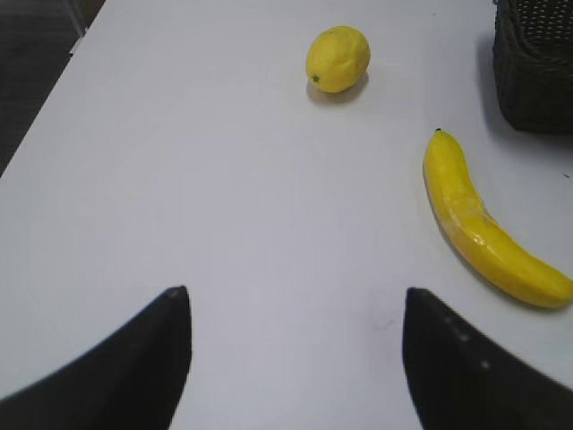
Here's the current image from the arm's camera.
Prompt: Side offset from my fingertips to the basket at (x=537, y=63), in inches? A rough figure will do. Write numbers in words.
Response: right: nine inches

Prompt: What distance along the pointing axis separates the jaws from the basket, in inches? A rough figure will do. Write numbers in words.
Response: twelve inches

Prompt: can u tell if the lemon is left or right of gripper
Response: right

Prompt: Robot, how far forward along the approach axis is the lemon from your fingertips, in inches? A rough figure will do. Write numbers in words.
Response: fifteen inches

